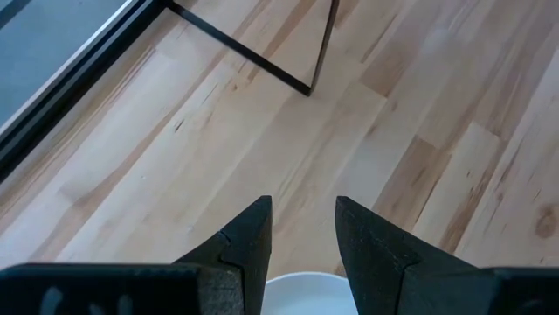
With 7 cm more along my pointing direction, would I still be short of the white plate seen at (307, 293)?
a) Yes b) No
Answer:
a
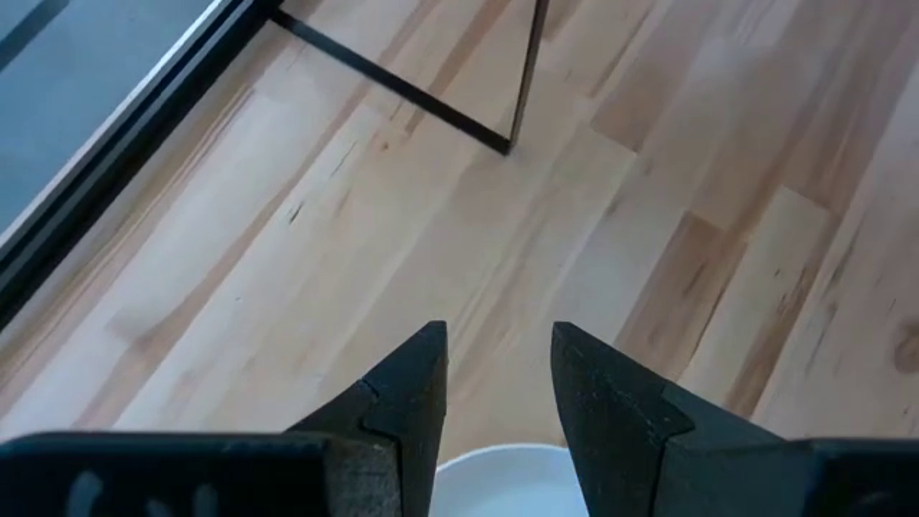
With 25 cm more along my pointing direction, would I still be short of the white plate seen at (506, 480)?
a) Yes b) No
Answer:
b
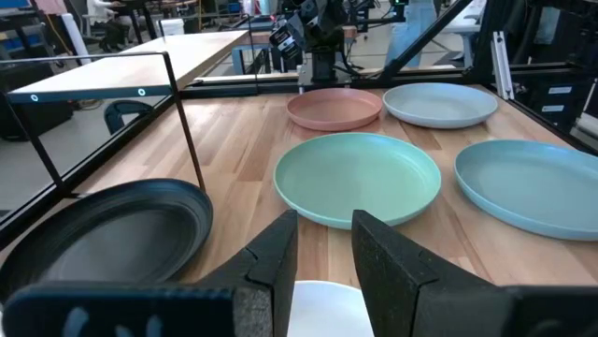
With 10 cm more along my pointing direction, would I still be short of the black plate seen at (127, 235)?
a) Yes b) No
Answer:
a
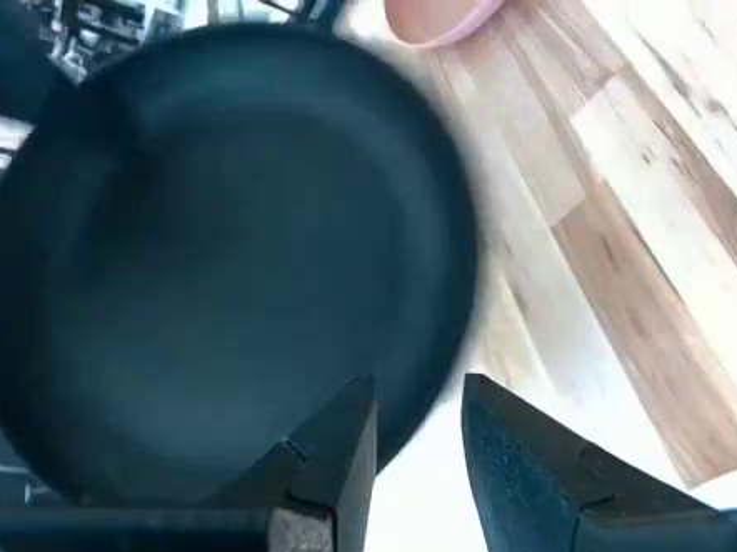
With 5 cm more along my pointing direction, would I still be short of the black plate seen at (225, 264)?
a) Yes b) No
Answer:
a
